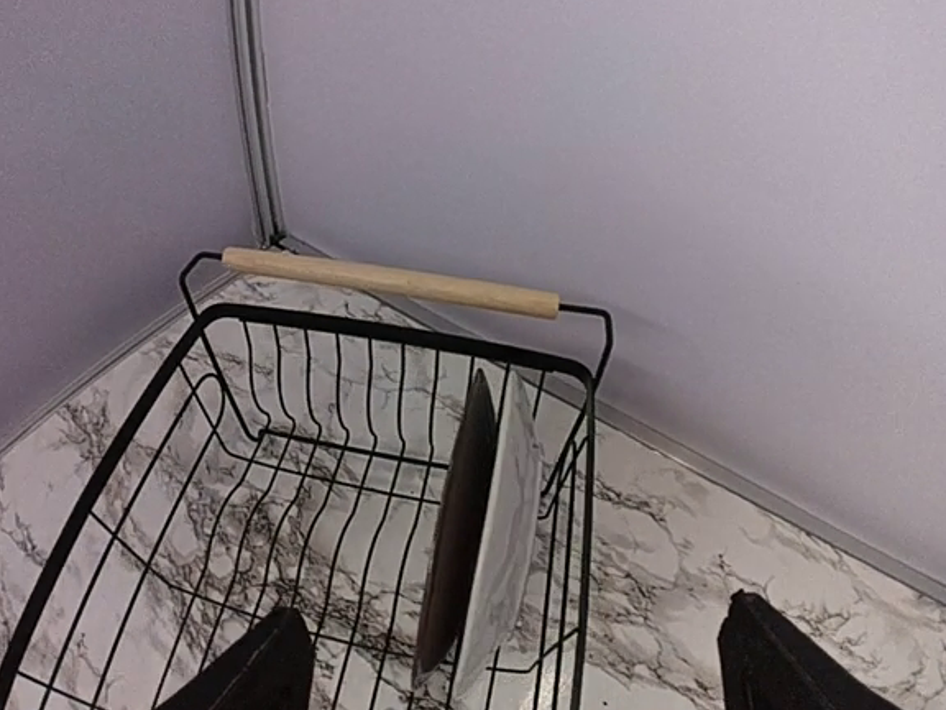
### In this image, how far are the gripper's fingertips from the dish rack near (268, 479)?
45.0 cm

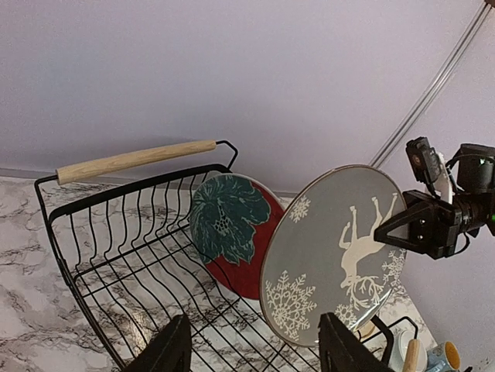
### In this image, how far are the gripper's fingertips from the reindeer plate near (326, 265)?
19.3 cm

